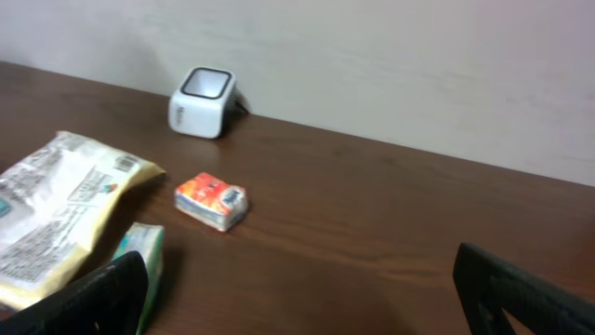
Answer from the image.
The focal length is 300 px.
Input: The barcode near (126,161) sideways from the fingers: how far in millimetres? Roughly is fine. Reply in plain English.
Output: It's 192mm left.
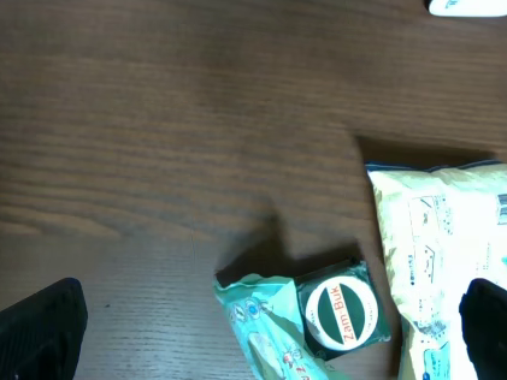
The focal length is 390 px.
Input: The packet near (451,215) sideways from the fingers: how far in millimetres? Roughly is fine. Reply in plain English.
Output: It's 128mm right.
